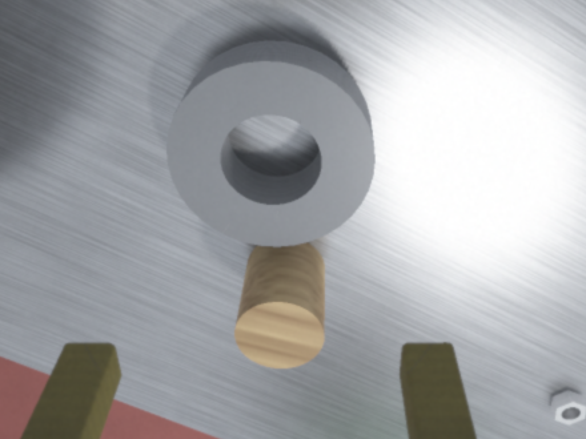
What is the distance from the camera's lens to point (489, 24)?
194mm

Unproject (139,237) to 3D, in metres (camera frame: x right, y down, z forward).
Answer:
(-0.058, 0.007, 0.245)

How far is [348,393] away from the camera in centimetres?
28.6

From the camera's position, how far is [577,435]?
11.59 inches

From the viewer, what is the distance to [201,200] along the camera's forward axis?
21.2 cm

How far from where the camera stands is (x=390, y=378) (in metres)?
0.280

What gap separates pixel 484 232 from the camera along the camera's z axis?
236 mm

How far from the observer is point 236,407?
0.965 ft

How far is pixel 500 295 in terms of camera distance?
25.2 centimetres
